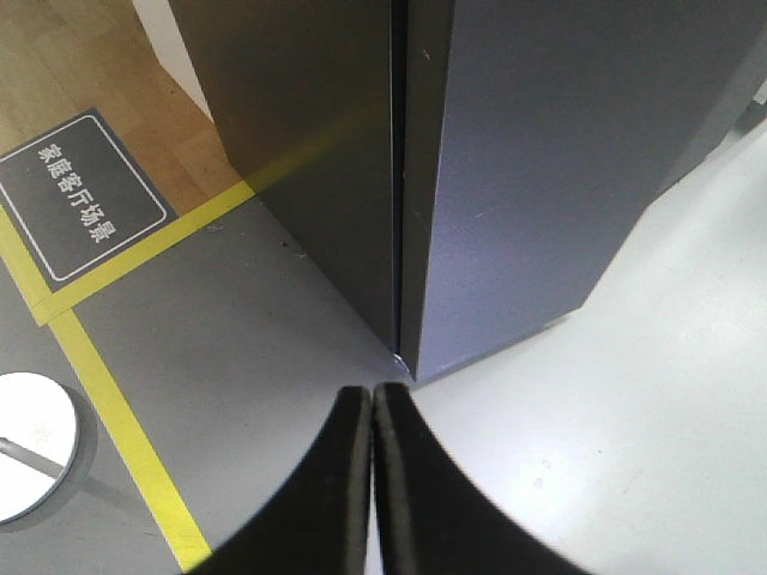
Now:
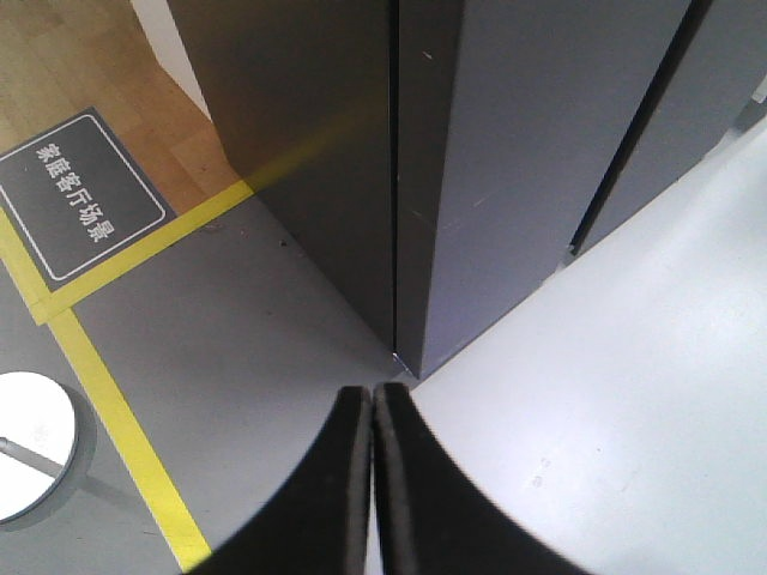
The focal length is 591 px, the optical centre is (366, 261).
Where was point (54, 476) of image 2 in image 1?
[55, 477]
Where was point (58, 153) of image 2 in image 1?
[59, 154]
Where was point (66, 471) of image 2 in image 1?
[67, 472]
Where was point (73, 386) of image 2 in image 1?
[74, 387]
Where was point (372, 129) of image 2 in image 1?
[372, 130]
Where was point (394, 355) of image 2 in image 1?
[397, 357]
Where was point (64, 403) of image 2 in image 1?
[64, 403]
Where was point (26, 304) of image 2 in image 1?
[28, 305]
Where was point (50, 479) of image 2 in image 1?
[51, 480]
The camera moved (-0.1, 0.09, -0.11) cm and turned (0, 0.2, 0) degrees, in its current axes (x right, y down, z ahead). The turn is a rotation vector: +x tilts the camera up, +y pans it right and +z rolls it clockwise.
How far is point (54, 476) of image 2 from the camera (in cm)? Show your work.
Match in image 1: (55, 477)
Lens distortion: small
Without the rotation = (55, 477) rotated by (0, -0.2, 0) degrees = (52, 477)
Parallax in x = 52 - 54 = -2 px, too small to triangulate
Depth by eye ≈ 108.6 cm
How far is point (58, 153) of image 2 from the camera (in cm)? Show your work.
Match in image 1: (59, 154)
Lens distortion: small
Without the rotation = (59, 154) rotated by (0, -0.2, 0) degrees = (56, 154)
Parallax in x = 56 - 58 = -2 px, too small to triangulate
Depth by eye ≈ 148.2 cm
